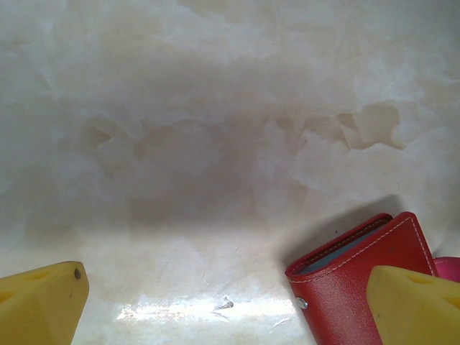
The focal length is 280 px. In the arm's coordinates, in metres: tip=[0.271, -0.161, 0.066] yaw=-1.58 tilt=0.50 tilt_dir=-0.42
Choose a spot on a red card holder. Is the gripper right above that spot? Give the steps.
Red card holder: pixel (328, 279)
Spot straight below the gripper: (205, 240)
Gap right in the picture ≈ 0.058 m
Gap up in the picture ≈ -0.017 m
Picture right, in the arm's axes = (cos(yaw), sin(yaw)) = (cos(-1.58), sin(-1.58)) = (-0.009, -1.000)
Picture up, in the arm's axes = (-sin(yaw), cos(yaw)) = (1.000, -0.009)
Move = gap right × picture right + gap up × picture up = 0.058 × (-0.009, -1.000) + (-0.017) × (1.000, -0.009) = (-0.018, -0.058) m
Goal = tip + move = (0.271, -0.161) + (-0.018, -0.058) = (0.253, -0.219) m
Length of the move = √((-0.018)² + (-0.058)²) = 0.061 m
Lined up (within 0.02 m)? 0.061 ≥ 0.02, so no
